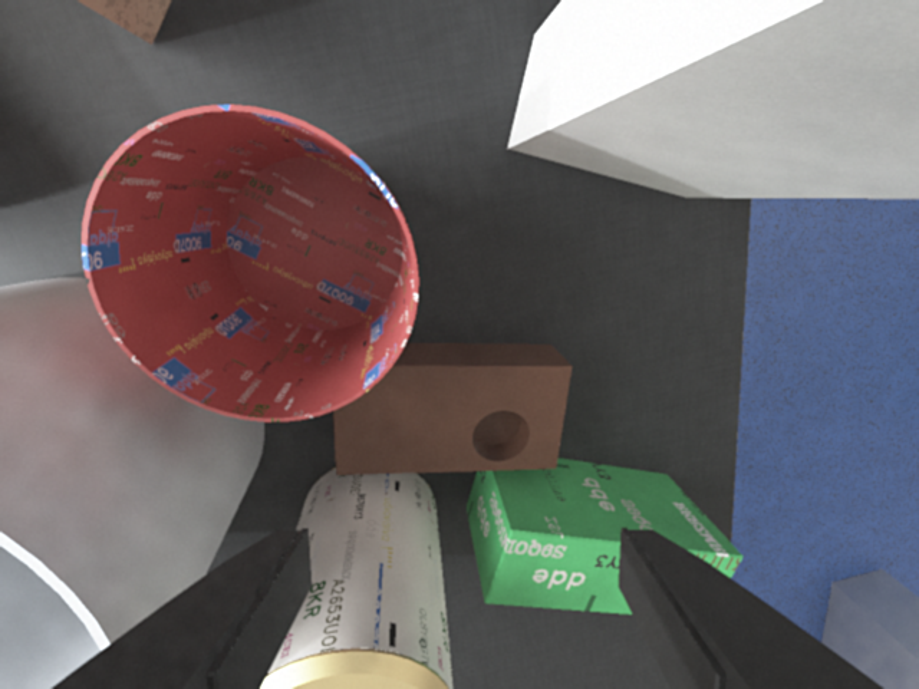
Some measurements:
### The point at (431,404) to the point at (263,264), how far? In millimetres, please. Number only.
96

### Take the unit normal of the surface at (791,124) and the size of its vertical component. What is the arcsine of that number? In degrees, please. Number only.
0

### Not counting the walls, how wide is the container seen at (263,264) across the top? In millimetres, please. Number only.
82

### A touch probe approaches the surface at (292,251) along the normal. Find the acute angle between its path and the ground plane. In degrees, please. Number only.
90

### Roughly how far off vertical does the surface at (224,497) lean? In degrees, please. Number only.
2

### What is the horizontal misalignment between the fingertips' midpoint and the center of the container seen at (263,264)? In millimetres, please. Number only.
74

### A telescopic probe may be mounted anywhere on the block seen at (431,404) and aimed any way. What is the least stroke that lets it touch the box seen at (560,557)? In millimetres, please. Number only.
6

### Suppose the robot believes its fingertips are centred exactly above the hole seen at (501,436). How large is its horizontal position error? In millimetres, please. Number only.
44

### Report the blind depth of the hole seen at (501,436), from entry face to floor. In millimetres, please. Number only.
14

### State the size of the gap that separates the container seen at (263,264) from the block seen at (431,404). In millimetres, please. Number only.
6

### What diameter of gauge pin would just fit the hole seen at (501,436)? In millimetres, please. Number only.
28

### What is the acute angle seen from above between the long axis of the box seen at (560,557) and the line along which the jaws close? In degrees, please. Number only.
15

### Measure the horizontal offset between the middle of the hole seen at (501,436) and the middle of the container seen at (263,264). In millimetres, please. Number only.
118

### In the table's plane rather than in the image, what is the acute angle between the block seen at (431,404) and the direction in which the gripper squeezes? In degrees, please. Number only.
4

